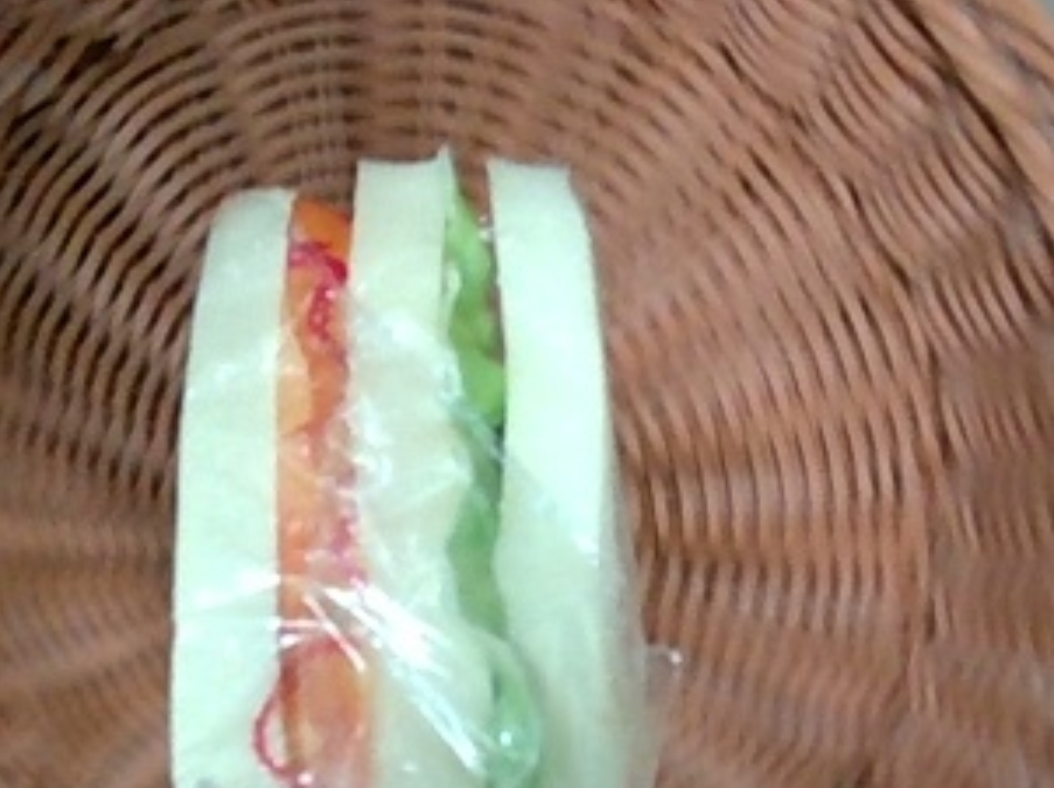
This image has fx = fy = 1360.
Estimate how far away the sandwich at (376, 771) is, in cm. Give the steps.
Real size ≈ 4.4 cm
Endpoints: (172, 774), (648, 768)
Size in the image = √((648 - 172)² + (774 - 768)²) = 476 px
Depth = focal length × real size / size in the image = 1360 × 4.4 / 476 = 12.6 cm
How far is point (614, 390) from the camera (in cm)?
27.3
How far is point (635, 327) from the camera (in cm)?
27.0
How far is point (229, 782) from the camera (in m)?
0.120
